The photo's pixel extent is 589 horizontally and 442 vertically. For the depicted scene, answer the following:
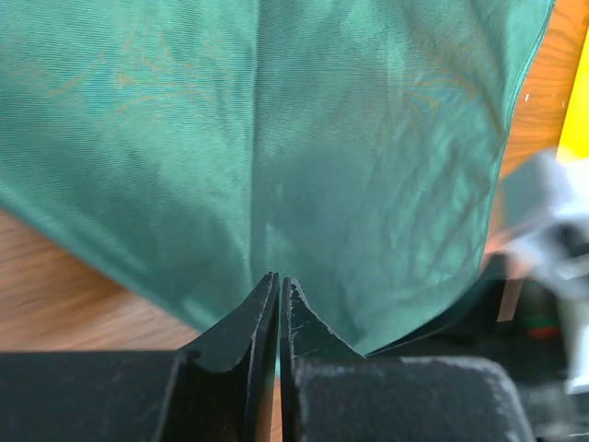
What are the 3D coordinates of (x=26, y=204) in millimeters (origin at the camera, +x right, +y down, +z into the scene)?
(-94, -7, 122)

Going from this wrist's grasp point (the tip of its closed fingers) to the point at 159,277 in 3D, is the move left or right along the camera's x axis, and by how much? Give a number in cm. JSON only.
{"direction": "left", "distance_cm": 5.4}

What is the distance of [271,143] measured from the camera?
17.2 centimetres

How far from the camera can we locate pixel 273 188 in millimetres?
180

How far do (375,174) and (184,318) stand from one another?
0.135m

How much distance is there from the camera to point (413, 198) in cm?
24.9

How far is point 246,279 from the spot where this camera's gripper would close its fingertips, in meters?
0.040

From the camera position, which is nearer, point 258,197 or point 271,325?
point 271,325

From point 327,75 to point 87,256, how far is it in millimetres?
136

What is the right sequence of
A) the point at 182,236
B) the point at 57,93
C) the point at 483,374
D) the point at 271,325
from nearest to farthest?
the point at 483,374
the point at 271,325
the point at 57,93
the point at 182,236

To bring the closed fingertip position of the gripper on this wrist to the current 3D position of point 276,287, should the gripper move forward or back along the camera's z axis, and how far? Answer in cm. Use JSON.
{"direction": "back", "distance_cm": 2.1}

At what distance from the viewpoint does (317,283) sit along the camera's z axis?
21.6 centimetres

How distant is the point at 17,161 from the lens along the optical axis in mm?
117

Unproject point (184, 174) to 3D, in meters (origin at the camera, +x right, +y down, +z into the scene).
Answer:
(-0.049, -0.021, 0.150)

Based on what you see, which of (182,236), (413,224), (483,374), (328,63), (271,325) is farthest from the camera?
(413,224)

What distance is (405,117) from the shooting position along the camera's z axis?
0.731 feet

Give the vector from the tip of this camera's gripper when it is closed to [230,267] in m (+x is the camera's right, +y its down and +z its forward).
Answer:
(-0.026, -0.003, 0.028)

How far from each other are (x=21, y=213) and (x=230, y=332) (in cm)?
9.1

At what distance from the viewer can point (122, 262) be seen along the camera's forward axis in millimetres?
146

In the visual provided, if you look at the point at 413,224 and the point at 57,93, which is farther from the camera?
the point at 413,224

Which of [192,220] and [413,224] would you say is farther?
[413,224]

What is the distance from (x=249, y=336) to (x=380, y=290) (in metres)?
0.185

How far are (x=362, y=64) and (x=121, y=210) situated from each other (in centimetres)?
14.1

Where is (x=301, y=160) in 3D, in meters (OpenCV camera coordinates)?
(0.000, -0.033, 0.185)

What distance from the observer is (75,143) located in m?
0.125

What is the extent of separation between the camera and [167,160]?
145mm

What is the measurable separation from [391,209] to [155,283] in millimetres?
153
